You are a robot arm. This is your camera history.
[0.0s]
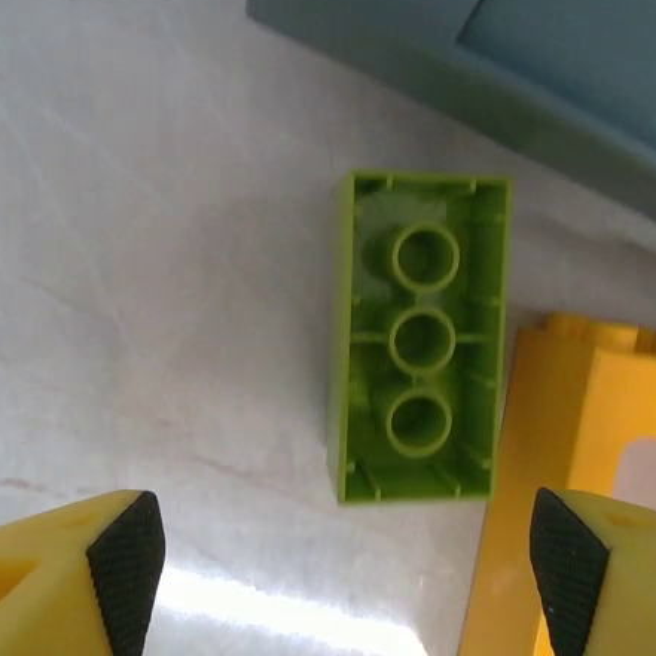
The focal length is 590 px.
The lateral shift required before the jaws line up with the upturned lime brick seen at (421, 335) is 1.5 centimeters to the right.
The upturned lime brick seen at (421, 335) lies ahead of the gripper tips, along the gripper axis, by 3.4 centimeters.
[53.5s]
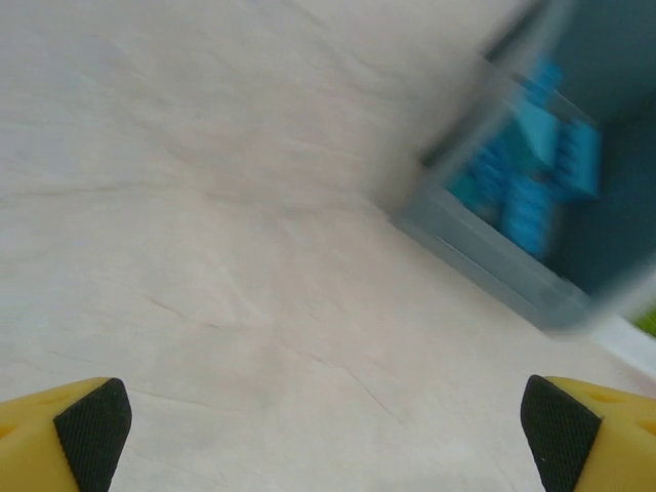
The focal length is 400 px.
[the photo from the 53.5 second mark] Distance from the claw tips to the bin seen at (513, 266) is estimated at 22.3 centimeters.
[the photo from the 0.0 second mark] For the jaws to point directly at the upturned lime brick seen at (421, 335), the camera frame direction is up.
